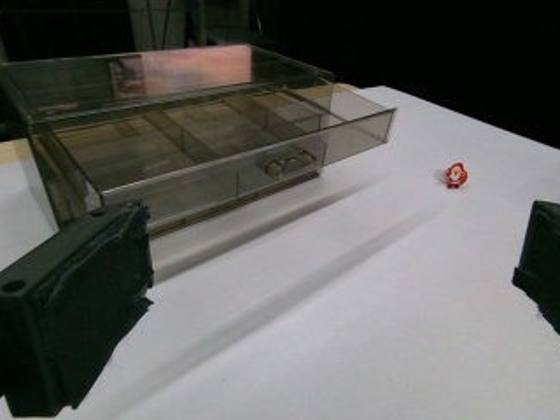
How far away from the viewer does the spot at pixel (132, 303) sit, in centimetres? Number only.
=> 8.5
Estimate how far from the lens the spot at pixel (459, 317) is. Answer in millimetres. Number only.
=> 246
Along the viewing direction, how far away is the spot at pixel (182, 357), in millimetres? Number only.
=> 214
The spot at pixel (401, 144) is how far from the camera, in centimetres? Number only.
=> 47.1
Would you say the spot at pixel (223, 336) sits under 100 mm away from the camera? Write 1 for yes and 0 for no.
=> 0
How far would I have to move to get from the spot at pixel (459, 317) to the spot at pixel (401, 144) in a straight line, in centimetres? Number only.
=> 27.6
